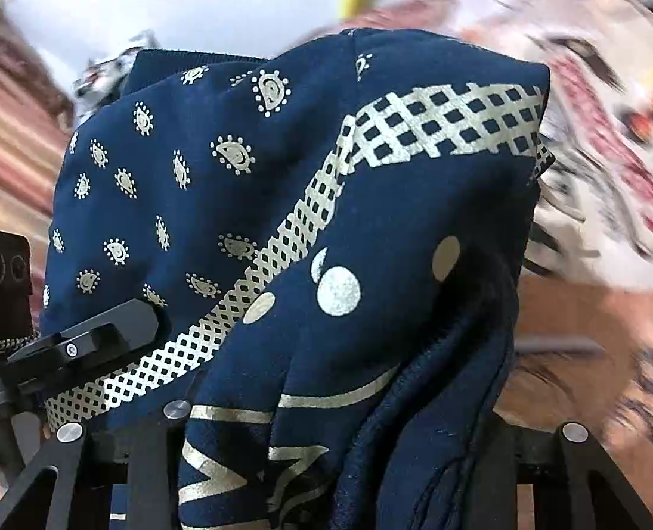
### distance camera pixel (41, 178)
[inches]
54.7 in

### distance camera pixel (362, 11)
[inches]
43.5 in

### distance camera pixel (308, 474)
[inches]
3.0 in

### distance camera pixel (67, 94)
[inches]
61.3 in

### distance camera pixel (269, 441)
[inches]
2.8 in

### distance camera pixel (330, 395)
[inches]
2.8 in

